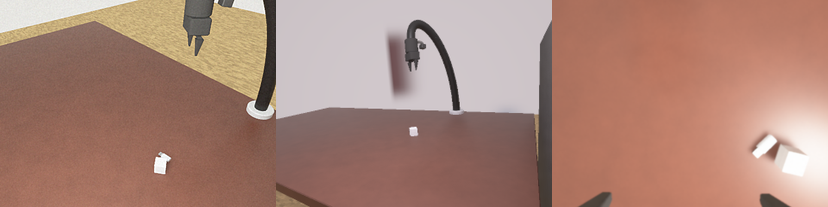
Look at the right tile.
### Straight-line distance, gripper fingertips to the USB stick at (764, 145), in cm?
About 31.9 cm.

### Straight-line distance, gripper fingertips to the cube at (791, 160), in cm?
About 32.0 cm.

